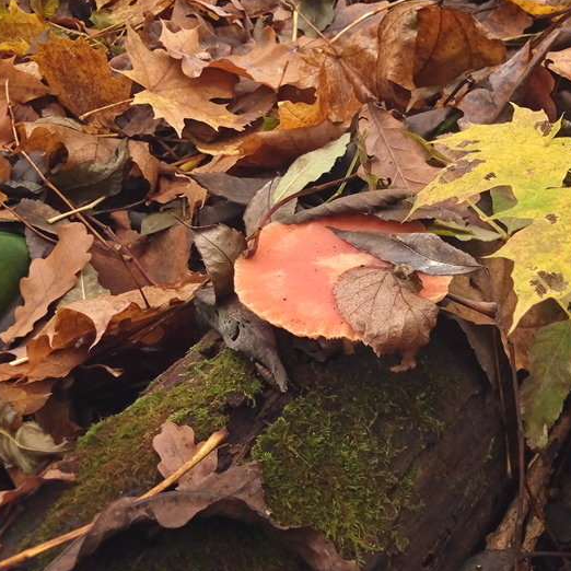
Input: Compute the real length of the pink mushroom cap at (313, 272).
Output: 7.8 cm
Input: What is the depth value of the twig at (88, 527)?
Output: 30.2 cm
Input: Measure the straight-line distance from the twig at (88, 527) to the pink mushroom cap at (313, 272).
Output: 11.6 cm
